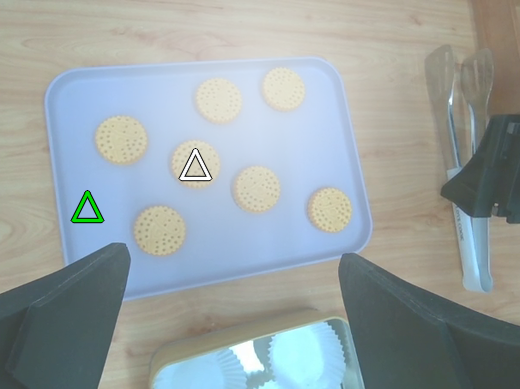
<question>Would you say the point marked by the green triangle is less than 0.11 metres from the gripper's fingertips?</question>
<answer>no</answer>
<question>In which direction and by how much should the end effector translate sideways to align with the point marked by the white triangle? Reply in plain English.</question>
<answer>Seen from the wrist camera, the point marked by the white triangle is offset from the fingertips by 0.04 metres left.</answer>
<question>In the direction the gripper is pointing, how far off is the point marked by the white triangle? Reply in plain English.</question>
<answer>Along the gripper's pointing direction, the point marked by the white triangle lies ahead of the fingertips by 0.19 metres.</answer>
